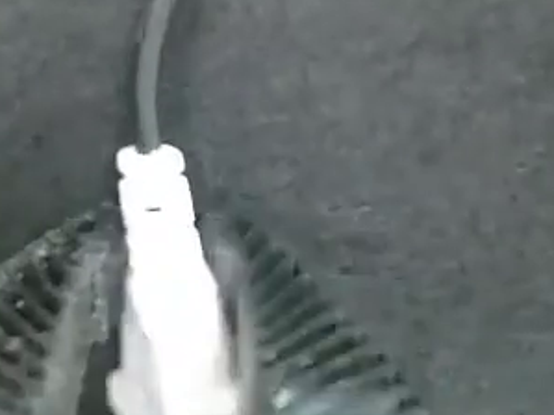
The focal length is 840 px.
estimated depth of the white plug @ column 169, row 334:
4.6 in
real distance the white plug @ column 169, row 334 to the spot at column 278, row 149:
1.2 in
the spot at column 156, row 58 range from camera:
4.3 in
distance from the spot at column 267, row 228 to the spot at column 54, row 104:
1.4 in
the spot at column 54, row 104 camera distance:
4.3 in
the spot at column 501, row 412 rearward offset from the spot at column 236, row 278:
1.1 in
camera-to-spot at column 278, row 149 distance:
4.6 in
depth at the spot at column 267, row 228:
4.8 in
